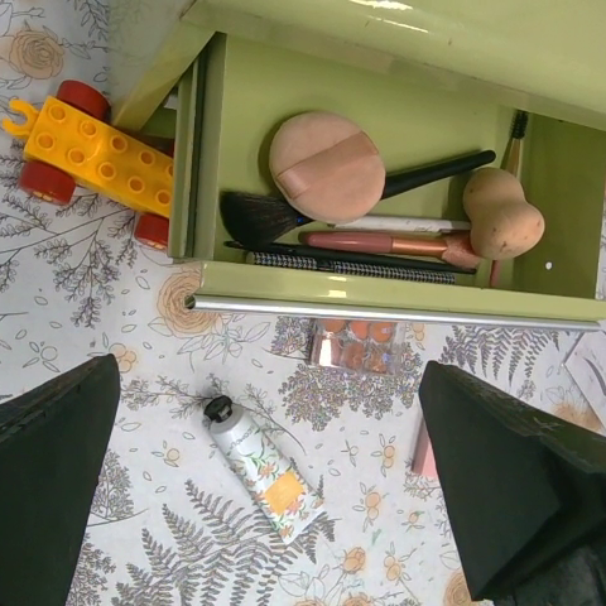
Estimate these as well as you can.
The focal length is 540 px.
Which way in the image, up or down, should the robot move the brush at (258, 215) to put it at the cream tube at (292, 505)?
Down
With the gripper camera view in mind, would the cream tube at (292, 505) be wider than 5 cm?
No
